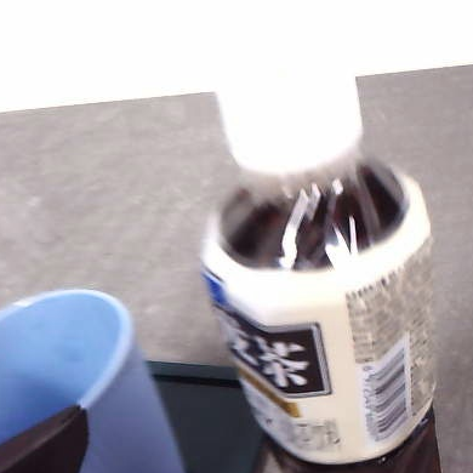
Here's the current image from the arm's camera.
* **tool tip to the bottle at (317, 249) (centimeters):** 4
